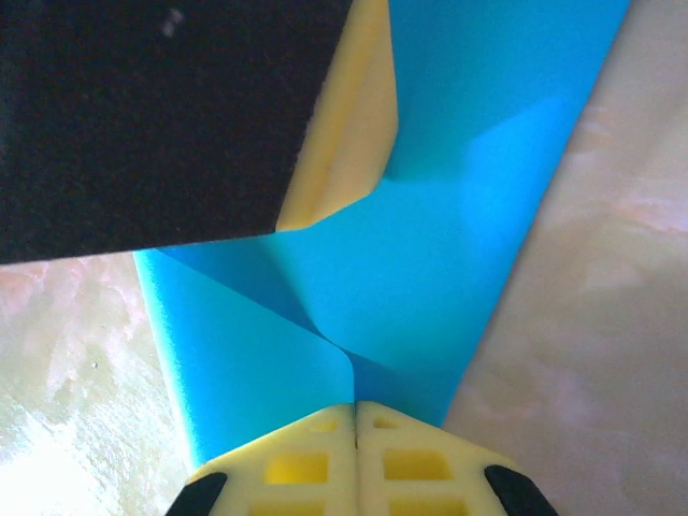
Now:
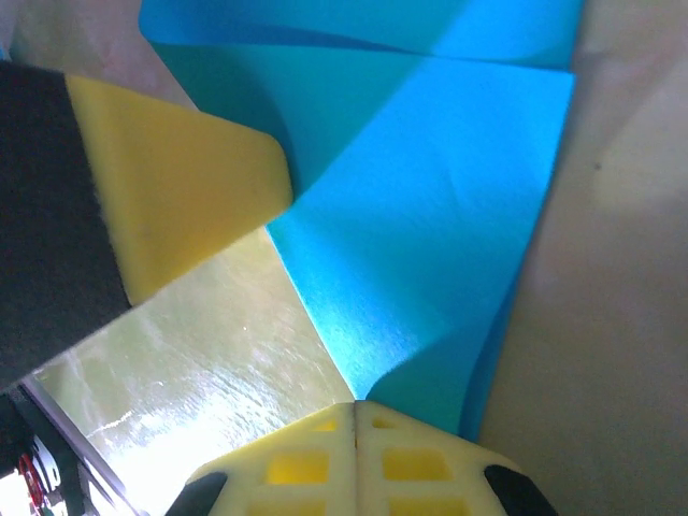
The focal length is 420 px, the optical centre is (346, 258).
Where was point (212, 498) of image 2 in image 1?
on the gripper
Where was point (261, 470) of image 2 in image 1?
on the gripper
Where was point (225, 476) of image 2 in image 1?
on the gripper
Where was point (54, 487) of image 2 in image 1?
out of view
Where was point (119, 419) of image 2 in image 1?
out of view
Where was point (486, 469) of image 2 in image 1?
on the gripper
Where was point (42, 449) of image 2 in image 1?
out of view
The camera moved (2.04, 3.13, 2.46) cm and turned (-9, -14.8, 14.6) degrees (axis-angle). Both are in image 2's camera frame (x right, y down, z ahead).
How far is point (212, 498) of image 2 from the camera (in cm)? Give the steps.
In image 1: it moves with the camera, so can't triangulate
Depth ~ 5.8 cm
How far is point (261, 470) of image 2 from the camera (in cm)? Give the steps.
In image 1: it moves with the camera, so can't triangulate
Depth ~ 6.7 cm
